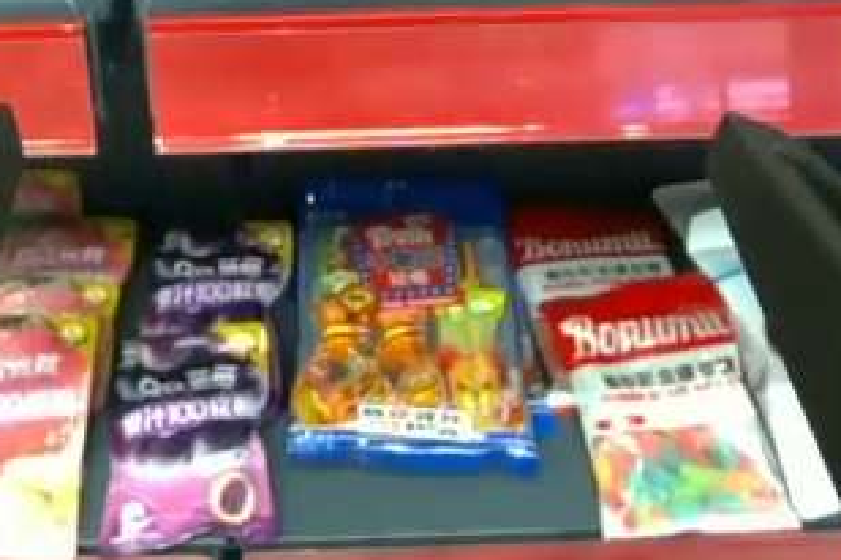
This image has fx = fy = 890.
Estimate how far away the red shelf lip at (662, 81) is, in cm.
26.8
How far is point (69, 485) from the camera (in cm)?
56.7
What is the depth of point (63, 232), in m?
0.708
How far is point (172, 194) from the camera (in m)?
0.732
